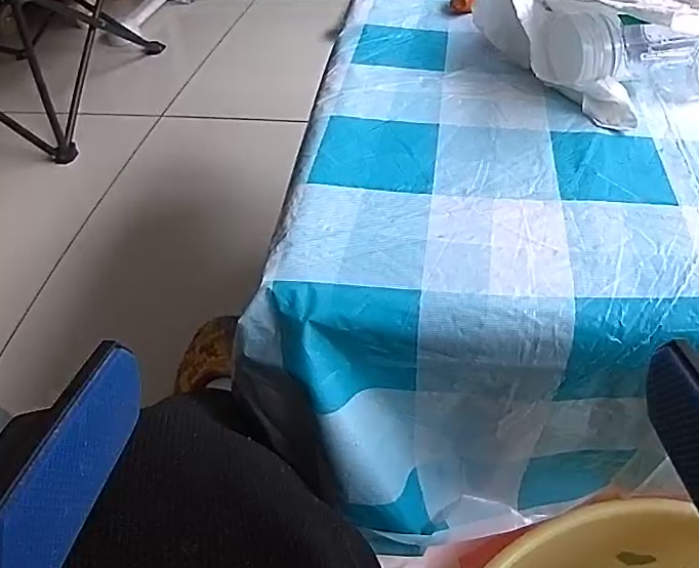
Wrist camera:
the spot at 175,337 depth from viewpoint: 78 cm.
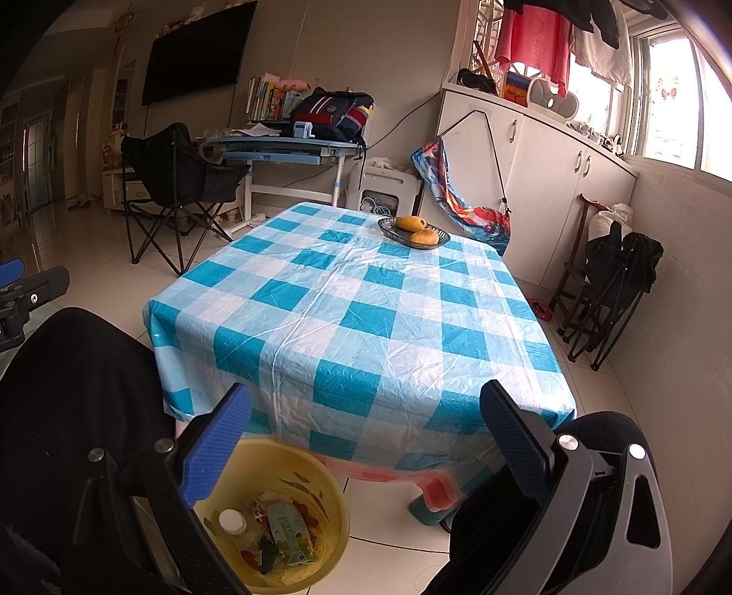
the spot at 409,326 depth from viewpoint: 31 cm.
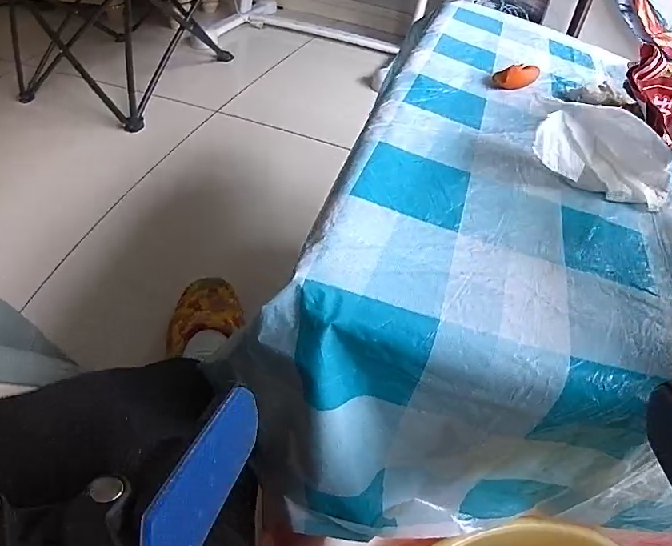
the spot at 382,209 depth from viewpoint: 23 cm.
